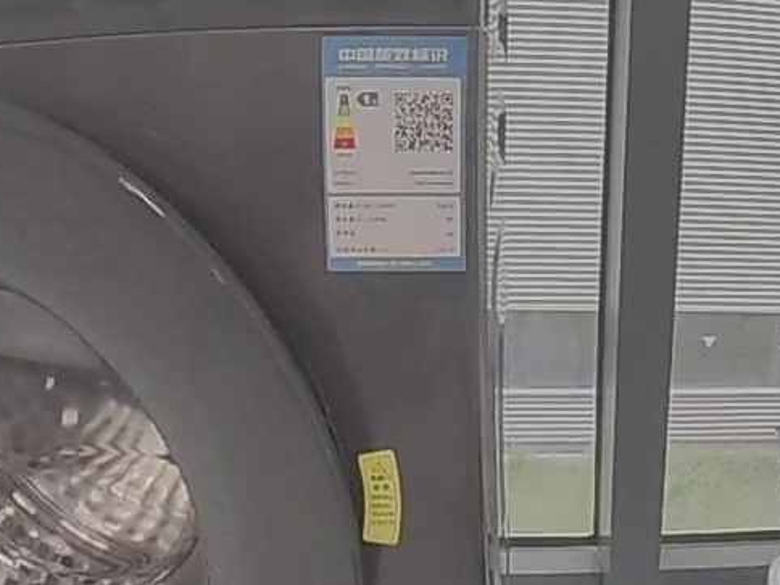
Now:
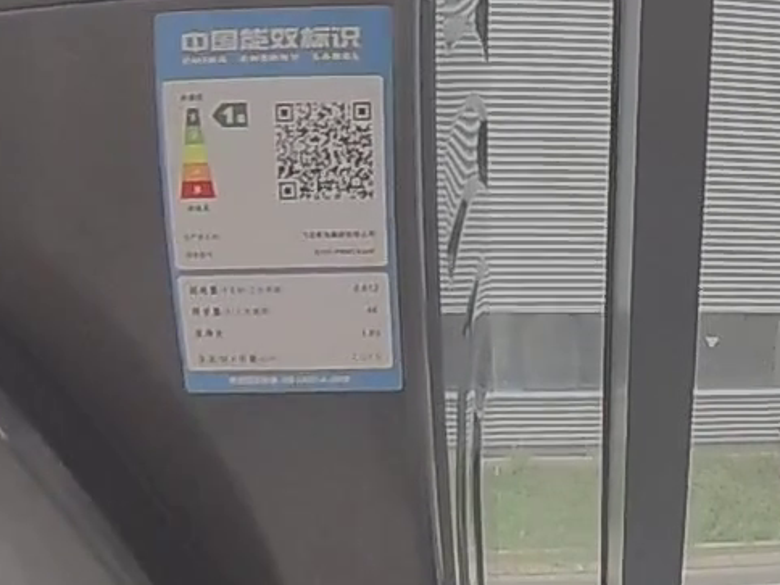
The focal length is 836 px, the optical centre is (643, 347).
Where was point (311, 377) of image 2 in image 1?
[409, 262]
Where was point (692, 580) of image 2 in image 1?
[674, 530]
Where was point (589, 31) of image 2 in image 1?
[588, 30]
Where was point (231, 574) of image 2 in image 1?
[342, 405]
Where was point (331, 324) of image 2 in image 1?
[423, 228]
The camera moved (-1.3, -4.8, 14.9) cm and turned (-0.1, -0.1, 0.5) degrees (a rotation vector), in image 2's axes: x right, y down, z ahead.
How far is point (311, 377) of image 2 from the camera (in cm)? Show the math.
Same point in image 1: (409, 262)
Lens distortion: too large to triangulate
Estimated depth ≈ 23.4 cm
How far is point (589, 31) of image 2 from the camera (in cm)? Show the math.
Same point in image 1: (588, 30)
Lens distortion: too large to triangulate
Estimated depth ≈ 81.1 cm
